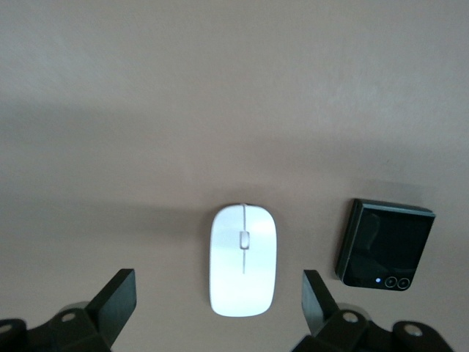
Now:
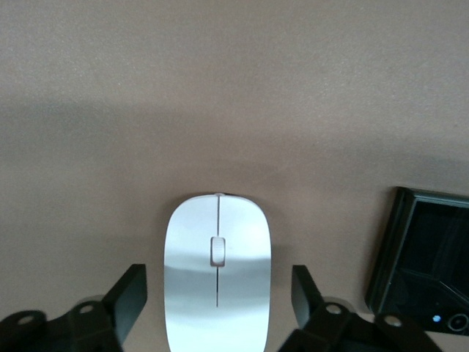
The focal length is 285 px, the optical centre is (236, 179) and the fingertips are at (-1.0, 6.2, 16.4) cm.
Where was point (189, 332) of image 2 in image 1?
[225, 290]
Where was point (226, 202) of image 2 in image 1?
[248, 210]
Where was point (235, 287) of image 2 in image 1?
[255, 262]
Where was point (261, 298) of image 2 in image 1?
[271, 268]
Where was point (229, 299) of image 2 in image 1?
[251, 269]
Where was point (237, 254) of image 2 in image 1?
[256, 242]
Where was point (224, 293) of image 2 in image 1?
[248, 266]
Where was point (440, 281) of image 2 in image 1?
[379, 256]
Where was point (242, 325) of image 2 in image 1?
[259, 285]
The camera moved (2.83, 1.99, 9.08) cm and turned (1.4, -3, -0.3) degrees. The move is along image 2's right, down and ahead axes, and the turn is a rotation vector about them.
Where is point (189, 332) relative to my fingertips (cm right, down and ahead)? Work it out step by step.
In image 1: (225, 290)
Lens distortion: small
Without the rotation = (225, 290) rotated by (-1.4, 3, 0.3) degrees = (239, 298)
Shift in x = 239 - 189 = 50 px
Pixels from centre = 239 - 236 = 3 px
Depth = (focal length × move right - pixels from centre × move ahead) / shift = (285 × 2.83 - 3 × 9.08) / 50 = (806.55 - 27.24) / 50 = 779.31 / 50 = 15.6 cm
Right of the camera = (x - centre x) × depth / focal length = (189 - 236) × 15.6 / 285 = -2.6 cm
Down from the camera = (y - centre y) × depth / focal length = (332 - 179) × 15.6 / 285 = 8.4 cm
From the fingertips = (right, down, depth) - fingertips = (-2.6, 8.4, 15.6) - (-1.0, 6.2, 16.4) = (-1.6, 2.2, -0.8) cm
If I closed now, would that point be between the fingertips? no
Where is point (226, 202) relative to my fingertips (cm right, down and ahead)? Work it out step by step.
In image 1: (248, 210)
Lens distortion: small
Without the rotation = (248, 210) rotated by (-1.4, 3, 0.3) degrees = (263, 217)
Shift in x = 263 - 226 = 37 px
Pixels from centre = 263 - 236 = 27 px
Depth = (focal length × move right - pixels from centre × move ahead) / shift = (285 × 2.83 - 27 × 9.08) / 37 = (806.55 - 245.16) / 37 = 561.39 / 37 = 15.2 cm
Right of the camera = (x - centre x) × depth / focal length = (226 - 236) × 15.2 / 285 = -0.5 cm
Down from the camera = (y - centre y) × depth / focal length = (202 - 179) × 15.2 / 285 = 1.2 cm
From the fingertips = (right, down, depth) - fingertips = (-0.5, 1.2, 15.2) - (-1.0, 6.2, 16.4) = (0.5, -5.0, -1.2) cm
If I closed now, would that point be between the fingertips? no
